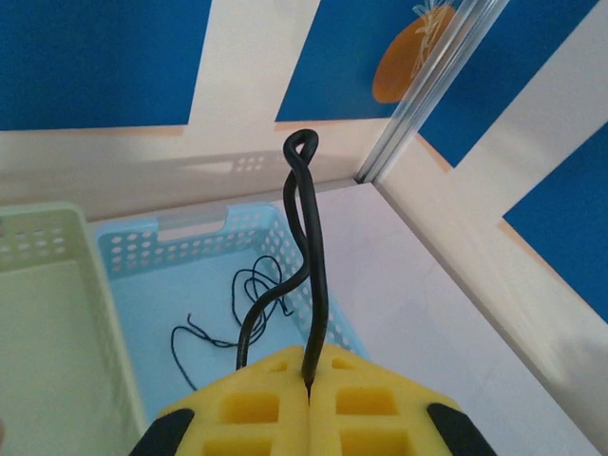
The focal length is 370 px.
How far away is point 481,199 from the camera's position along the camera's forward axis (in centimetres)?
60.5

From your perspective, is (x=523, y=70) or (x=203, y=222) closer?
(x=203, y=222)

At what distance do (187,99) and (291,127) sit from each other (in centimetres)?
17.1

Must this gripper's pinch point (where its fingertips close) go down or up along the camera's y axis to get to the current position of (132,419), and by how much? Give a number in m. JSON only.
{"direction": "down", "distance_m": 0.109}

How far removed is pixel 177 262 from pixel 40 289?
0.450ft

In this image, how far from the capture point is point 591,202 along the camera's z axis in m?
0.490

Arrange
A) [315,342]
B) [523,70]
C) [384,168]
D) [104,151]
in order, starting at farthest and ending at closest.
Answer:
[384,168], [523,70], [104,151], [315,342]

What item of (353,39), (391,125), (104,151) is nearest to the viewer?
(104,151)

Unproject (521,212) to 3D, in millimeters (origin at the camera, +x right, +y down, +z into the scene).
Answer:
(327, -23, 561)

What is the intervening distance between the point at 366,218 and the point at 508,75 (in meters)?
0.304

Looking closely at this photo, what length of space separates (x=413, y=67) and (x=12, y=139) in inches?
21.07

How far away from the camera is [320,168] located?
0.672 meters

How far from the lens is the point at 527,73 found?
521mm

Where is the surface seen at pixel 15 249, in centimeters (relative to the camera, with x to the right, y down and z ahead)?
(-28.1, 2.1, 35.9)

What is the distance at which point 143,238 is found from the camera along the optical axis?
15.33 inches

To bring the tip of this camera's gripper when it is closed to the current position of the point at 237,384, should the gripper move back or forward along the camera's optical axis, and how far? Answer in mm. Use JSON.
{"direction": "back", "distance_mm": 21}

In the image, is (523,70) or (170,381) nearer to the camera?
(170,381)

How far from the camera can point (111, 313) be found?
30.9 cm

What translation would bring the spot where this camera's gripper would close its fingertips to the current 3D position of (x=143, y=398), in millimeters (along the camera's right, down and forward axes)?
(-152, 125, 253)

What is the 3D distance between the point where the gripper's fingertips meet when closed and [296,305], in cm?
36.2

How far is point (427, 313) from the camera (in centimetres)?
56.3

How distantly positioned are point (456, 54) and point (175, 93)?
43.2cm

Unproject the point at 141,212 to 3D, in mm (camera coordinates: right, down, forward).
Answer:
(-225, -21, 513)

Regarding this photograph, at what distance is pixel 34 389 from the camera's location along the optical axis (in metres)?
0.320

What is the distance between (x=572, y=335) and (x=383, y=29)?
50.7 cm

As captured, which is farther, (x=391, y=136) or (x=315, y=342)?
(x=391, y=136)

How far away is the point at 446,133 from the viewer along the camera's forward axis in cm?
62.9
